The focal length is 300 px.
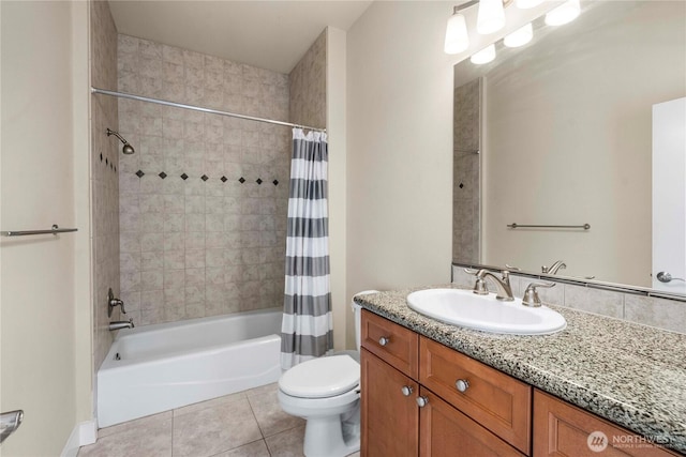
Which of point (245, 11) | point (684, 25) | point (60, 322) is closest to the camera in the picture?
point (684, 25)

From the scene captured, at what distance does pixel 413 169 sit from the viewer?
1.71 meters

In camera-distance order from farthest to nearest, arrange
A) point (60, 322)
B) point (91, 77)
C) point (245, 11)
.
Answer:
point (245, 11) > point (91, 77) > point (60, 322)

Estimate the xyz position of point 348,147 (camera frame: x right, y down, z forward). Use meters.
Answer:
(0.05, -0.65, 2.37)

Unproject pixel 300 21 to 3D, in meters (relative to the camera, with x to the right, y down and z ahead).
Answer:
(-0.33, -1.59, 2.28)

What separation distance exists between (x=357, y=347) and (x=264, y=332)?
1309mm

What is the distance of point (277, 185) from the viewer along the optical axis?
3.08m

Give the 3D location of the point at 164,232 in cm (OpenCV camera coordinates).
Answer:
(-158, 4, 262)

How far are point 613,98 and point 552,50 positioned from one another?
0.30 m

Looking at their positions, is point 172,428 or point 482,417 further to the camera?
point 172,428

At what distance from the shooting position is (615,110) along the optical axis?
0.95 metres

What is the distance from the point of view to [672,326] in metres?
0.82

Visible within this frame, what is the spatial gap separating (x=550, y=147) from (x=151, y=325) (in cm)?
303

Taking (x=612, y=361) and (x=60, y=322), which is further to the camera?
(x=60, y=322)

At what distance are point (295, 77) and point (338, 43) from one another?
77 cm

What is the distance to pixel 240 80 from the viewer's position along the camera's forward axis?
2.91 metres

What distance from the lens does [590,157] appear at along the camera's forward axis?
3.32 feet

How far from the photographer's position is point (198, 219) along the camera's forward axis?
275cm

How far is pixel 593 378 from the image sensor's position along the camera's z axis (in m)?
0.56

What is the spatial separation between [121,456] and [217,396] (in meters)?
0.57

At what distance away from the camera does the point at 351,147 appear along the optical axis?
7.68 feet

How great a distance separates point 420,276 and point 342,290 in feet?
3.03

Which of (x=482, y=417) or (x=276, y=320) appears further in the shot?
(x=276, y=320)
